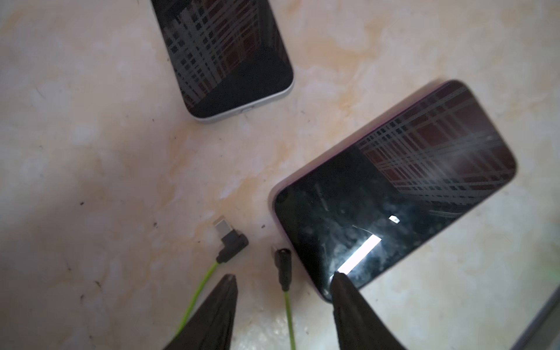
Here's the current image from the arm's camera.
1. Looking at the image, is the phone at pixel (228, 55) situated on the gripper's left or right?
left
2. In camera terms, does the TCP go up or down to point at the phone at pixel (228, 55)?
up
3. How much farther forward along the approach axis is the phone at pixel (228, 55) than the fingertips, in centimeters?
roughly 7.9 centimeters
